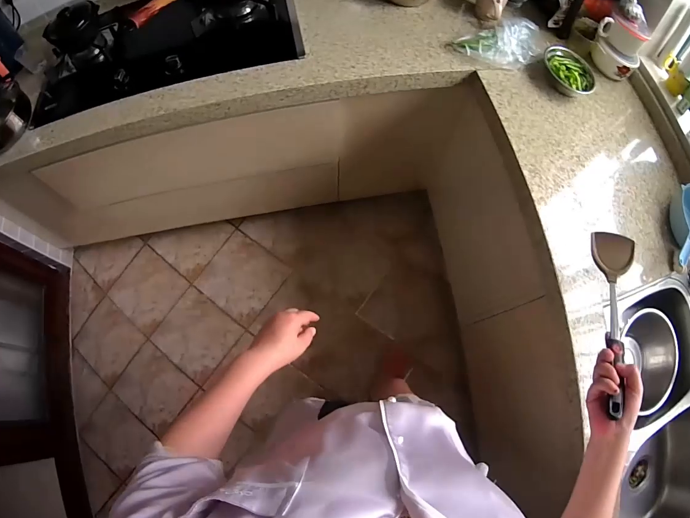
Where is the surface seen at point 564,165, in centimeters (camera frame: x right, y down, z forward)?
(48.8, -18.9, 71.4)

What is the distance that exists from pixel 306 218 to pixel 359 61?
83.0cm

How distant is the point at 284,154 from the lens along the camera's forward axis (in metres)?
1.272

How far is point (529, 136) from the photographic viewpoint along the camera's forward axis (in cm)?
73.4

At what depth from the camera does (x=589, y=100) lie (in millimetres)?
773

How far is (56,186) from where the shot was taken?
3.681ft

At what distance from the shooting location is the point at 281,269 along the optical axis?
1474 mm

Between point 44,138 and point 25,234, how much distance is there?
67.6cm

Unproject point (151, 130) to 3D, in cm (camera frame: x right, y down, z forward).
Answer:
(-44.9, -29.8, 76.7)

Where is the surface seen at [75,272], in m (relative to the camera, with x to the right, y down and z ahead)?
(-1.242, 0.092, 1.440)

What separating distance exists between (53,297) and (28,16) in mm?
1212

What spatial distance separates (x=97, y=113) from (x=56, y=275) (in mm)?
1045

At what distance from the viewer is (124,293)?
142.5 centimetres

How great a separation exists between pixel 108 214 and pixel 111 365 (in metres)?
0.642

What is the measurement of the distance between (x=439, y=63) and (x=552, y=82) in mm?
316

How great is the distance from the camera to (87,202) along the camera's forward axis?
1259 mm

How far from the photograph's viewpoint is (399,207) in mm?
1570

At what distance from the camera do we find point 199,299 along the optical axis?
142.9 cm
